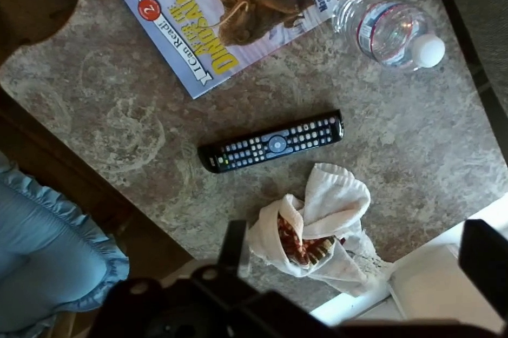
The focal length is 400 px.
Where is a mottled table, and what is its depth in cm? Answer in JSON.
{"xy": [410, 140], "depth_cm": 63.7}
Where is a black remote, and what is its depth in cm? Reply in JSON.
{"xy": [272, 143], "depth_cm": 55.5}
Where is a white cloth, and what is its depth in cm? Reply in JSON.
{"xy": [337, 201], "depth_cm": 64.0}
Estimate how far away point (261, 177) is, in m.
0.63
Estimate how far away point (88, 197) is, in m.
0.92
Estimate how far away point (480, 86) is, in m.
0.61
